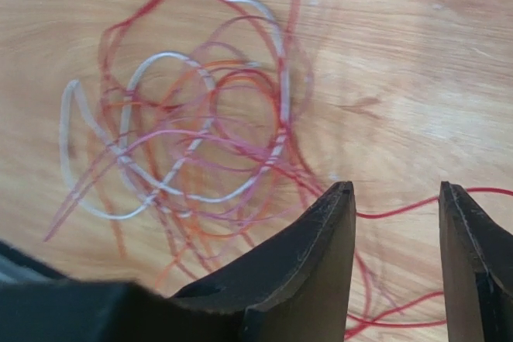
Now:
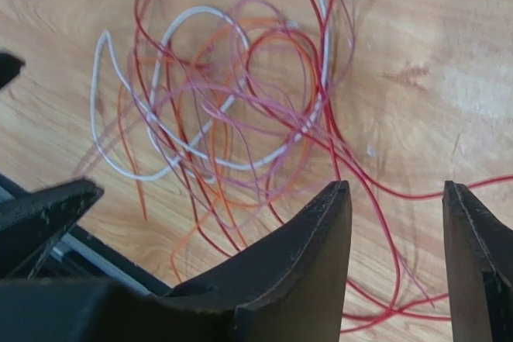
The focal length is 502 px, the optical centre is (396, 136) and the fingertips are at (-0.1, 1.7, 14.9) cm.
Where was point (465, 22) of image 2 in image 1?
[408, 55]
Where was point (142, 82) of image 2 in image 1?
[114, 125]
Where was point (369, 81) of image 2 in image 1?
[327, 113]
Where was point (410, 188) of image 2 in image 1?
[372, 207]
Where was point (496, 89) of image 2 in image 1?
[440, 113]
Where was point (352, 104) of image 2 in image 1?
[313, 134]
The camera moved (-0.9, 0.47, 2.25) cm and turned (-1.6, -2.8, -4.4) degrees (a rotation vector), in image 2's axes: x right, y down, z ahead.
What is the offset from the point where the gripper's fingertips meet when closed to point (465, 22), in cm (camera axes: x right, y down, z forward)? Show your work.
Same point in image 1: (408, 55)
Lens distortion: small
Corrected for the turn = (408, 55) rotated by (1.6, 2.8, 4.4) degrees = (439, 42)
Disparity in x = 439 - 465 = -26 px
Pixels from centre = 439 - 396 = 43 px
Depth = (focal length · move right - pixels from centre · move ahead) / disparity = (502 · (-0.9) - 43 · 2.25) / (-26) = (-451.8 - 96.75) / (-26) = -548.55 / (-26) = 21.1 cm
Right of the camera = (x - centre x) · depth / focal length = (465 - 396) · 21.1 / 502 = 2.9 cm
Down from the camera = (y - centre y) · depth / focal length = (22 - 136) · 21.1 / 502 = -4.8 cm
Offset = (right, down, depth) - fingertips = (2.9, -4.8, 21.1) - (-0.1, 1.7, 14.9) = (3.0, -6.5, 6.2) cm
If I closed now, would that point be between the fingertips? no
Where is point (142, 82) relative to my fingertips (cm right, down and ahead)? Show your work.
Same point in image 1: (114, 125)
Lens distortion: small
Corrected for the turn = (114, 125) rotated by (1.6, 2.8, 4.4) degrees = (147, 91)
Disparity in y = 91 - 82 = 9 px, too small to triangulate
Depth ≈ 33.6 cm
Right of the camera = (x - centre x) · depth / focal length = (142 - 396) · 33.6 / 502 = -17.0 cm
Down from the camera = (y - centre y) · depth / focal length = (82 - 136) · 33.6 / 502 = -3.6 cm
Offset = (right, down, depth) - fingertips = (-17.0, -3.6, 33.6) - (-0.1, 1.7, 14.9) = (-16.9, -5.3, 18.7) cm
If I closed now, would that point be between the fingertips? no
